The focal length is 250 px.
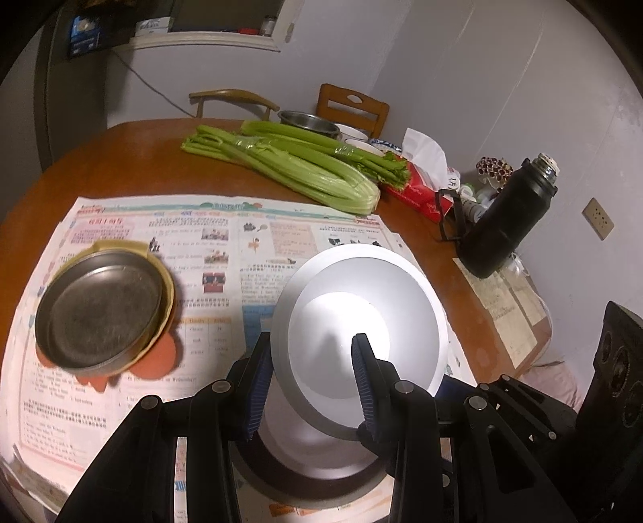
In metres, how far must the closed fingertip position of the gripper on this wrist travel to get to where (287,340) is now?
0.02

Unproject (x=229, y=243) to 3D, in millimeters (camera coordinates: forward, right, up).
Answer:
(289, -107, 38)

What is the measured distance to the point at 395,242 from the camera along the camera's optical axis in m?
0.41

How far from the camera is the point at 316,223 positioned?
373 mm

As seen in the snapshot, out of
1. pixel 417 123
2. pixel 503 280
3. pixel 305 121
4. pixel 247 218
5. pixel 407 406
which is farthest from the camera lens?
pixel 417 123

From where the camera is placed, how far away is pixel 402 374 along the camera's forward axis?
150 millimetres

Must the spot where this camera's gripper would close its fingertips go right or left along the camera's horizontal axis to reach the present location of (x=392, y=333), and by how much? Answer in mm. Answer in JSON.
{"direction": "right", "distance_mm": 54}

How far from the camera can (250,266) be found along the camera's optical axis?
0.910 feet

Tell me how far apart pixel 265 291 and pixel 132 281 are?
0.14 meters

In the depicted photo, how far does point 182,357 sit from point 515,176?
0.57m

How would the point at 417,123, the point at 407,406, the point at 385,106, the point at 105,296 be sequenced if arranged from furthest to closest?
the point at 385,106 → the point at 417,123 → the point at 105,296 → the point at 407,406

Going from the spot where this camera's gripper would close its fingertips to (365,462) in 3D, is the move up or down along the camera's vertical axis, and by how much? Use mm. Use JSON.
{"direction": "down", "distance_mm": 96}

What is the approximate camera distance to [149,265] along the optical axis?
0.637 feet

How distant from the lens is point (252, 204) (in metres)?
0.35

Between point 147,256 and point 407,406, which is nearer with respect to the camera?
point 407,406

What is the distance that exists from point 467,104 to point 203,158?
1.02 meters

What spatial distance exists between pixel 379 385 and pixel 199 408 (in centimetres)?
6.3

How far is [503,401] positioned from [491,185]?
77.1 centimetres

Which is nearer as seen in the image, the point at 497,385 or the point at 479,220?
the point at 497,385

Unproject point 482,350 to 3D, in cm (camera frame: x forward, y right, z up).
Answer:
(31.7, 26.3, -12.0)

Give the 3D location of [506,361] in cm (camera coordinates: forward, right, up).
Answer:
(31.9, 32.8, -15.0)

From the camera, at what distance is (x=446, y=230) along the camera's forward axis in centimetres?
52.6

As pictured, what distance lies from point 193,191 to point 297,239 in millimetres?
183

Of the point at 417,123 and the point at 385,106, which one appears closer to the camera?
the point at 417,123

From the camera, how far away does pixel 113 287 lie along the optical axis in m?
0.18

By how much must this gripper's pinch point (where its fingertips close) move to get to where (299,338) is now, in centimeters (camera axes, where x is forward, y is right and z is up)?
(1.9, -1.1, -0.4)

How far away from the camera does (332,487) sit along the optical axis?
12.4 centimetres
